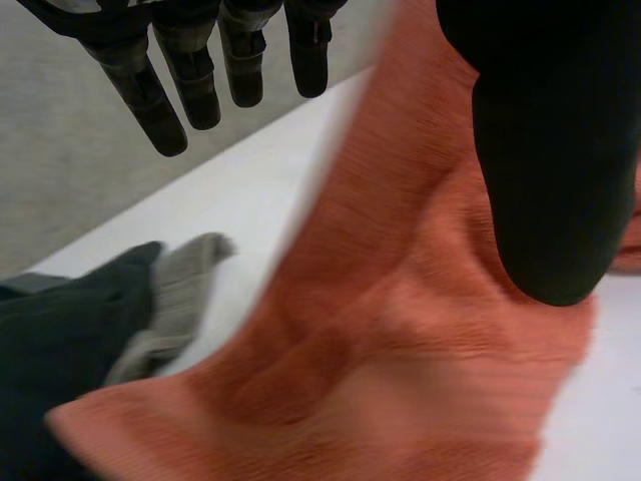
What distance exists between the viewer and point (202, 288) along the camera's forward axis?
0.32m

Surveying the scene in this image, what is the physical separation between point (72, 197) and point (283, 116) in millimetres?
355

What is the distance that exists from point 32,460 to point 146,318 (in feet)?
0.43

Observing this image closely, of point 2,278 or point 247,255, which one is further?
point 2,278

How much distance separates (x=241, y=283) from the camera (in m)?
0.32

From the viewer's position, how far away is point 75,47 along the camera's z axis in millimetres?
495

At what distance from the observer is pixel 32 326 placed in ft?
0.78

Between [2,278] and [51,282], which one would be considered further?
[2,278]

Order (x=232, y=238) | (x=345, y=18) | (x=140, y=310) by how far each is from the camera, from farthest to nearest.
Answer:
(x=345, y=18), (x=232, y=238), (x=140, y=310)

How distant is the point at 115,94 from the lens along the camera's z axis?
53.4 centimetres

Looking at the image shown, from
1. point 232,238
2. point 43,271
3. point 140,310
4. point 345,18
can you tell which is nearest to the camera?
point 140,310

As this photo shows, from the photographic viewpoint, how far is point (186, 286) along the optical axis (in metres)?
0.33

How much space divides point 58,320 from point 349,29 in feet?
2.23

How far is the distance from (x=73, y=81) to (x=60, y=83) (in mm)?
15

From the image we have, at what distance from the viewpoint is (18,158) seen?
1.621 ft

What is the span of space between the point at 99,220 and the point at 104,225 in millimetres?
17

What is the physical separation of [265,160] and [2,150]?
32.4 centimetres

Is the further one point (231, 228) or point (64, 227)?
point (64, 227)

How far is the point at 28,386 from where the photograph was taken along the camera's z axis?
19.9 cm

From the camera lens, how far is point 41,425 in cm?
18.4

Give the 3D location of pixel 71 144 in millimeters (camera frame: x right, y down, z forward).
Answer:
(-335, -133, 523)

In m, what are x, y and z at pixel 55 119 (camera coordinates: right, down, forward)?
(-0.344, -0.161, 0.505)

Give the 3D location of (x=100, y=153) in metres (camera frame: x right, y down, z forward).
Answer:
(-0.308, -0.126, 0.545)
